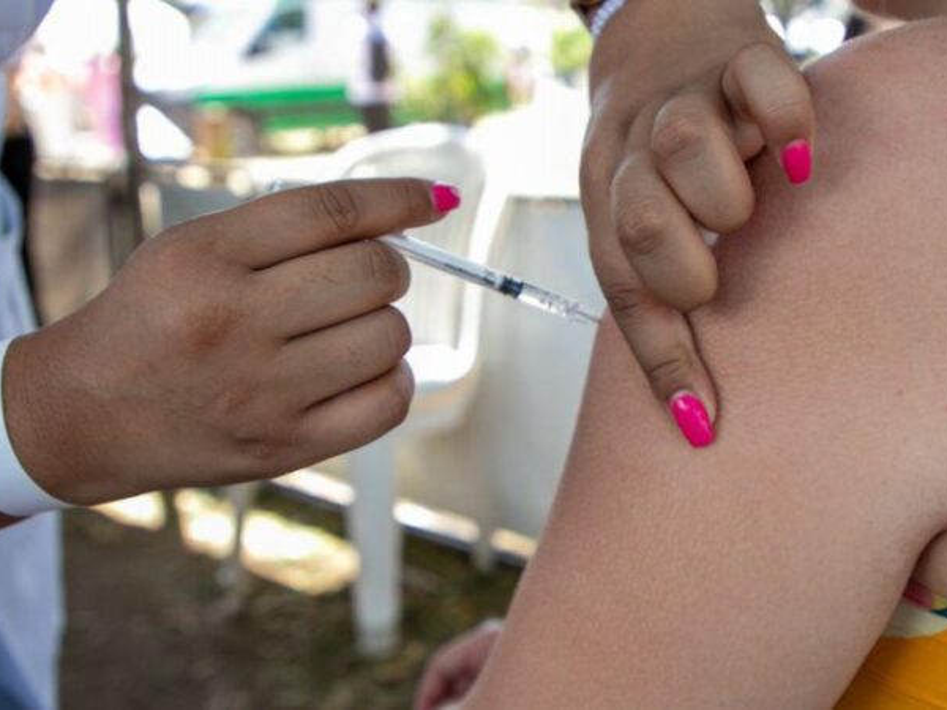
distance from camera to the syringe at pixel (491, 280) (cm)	57
